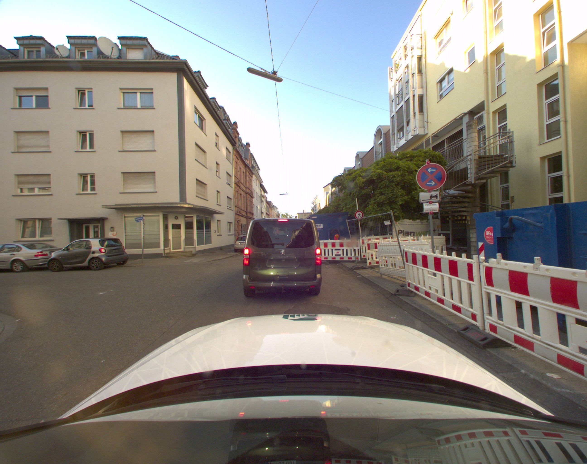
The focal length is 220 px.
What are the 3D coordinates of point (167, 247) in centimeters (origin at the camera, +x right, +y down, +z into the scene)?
(-898, 111, 1511)

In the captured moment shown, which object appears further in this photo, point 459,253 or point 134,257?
point 134,257

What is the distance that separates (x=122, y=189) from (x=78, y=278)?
26.6ft

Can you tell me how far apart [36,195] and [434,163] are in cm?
2200

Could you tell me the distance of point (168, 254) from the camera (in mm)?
14690

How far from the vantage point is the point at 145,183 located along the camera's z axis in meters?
14.5

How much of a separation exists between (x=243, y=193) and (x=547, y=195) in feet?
98.5

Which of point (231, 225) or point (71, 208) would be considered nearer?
point (71, 208)

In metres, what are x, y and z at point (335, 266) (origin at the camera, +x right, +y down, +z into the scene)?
(1.80, 1.68, 10.38)

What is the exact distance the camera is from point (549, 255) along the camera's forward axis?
3.08 metres

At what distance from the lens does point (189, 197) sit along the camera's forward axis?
50.2ft

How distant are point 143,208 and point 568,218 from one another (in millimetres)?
17871

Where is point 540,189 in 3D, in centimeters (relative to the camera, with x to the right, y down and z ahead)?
(959, -160, 868)

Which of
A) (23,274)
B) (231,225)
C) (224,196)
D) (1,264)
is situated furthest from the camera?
(231,225)

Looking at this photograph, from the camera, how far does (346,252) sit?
12.5m

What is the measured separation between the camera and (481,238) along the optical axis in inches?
180

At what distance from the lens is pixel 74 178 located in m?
14.1

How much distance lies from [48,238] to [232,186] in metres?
15.7

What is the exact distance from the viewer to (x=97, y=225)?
14683 mm

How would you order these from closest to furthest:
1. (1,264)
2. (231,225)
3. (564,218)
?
(564,218), (1,264), (231,225)

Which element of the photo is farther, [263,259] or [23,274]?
[23,274]

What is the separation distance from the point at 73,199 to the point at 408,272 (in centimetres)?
1943

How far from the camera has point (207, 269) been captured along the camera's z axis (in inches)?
377
